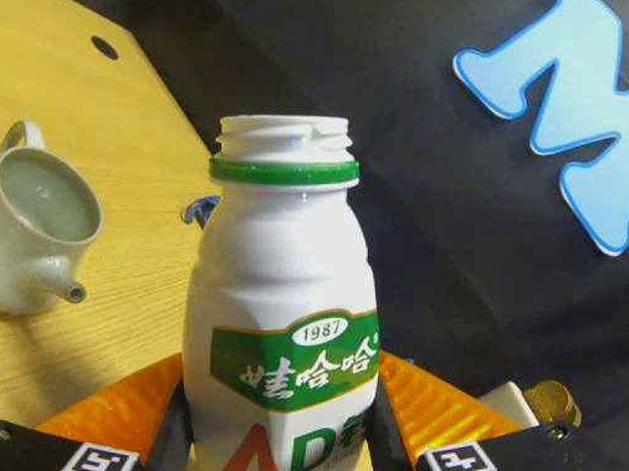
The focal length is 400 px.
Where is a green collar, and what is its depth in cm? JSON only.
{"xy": [285, 173], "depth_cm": 8.3}
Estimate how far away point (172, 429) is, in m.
0.083
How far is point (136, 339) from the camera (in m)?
0.253
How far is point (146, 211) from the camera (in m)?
0.393
